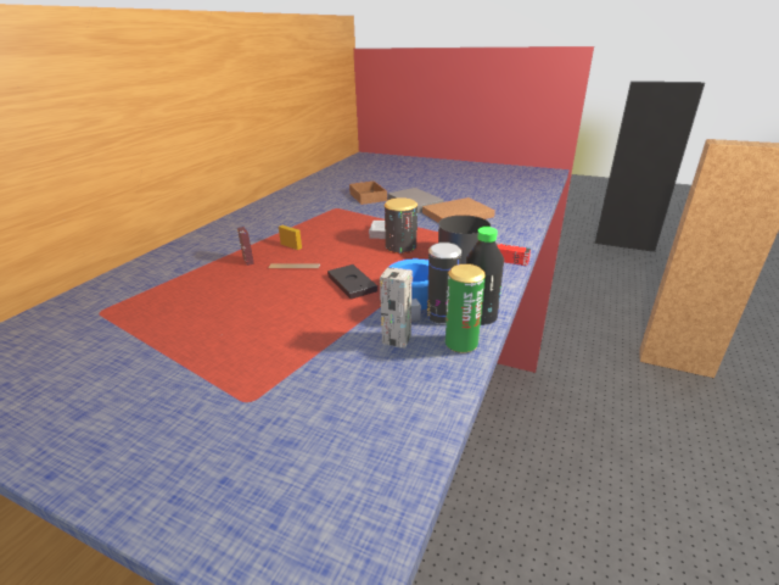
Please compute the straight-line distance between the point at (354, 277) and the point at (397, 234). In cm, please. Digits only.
16
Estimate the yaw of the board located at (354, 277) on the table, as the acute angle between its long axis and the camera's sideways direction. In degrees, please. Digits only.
60
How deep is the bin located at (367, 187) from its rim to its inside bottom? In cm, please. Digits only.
3
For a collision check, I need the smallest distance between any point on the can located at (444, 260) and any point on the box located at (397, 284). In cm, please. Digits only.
5
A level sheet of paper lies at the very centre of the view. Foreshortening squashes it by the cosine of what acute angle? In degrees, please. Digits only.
60
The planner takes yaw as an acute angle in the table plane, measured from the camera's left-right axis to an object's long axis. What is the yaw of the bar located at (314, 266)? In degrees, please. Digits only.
3
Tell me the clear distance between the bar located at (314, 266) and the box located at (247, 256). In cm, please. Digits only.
4
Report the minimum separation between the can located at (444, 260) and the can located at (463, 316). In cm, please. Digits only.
3
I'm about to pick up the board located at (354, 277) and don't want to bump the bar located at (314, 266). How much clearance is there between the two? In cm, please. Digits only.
4
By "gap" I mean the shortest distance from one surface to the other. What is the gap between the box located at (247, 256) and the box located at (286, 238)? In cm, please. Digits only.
9
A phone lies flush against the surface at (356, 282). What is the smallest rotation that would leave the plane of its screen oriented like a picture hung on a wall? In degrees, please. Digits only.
86
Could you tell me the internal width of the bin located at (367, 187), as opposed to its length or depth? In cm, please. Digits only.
8
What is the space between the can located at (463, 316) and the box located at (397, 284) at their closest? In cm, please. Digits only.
6
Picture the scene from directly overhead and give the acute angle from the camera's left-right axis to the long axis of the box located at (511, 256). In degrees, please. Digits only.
24
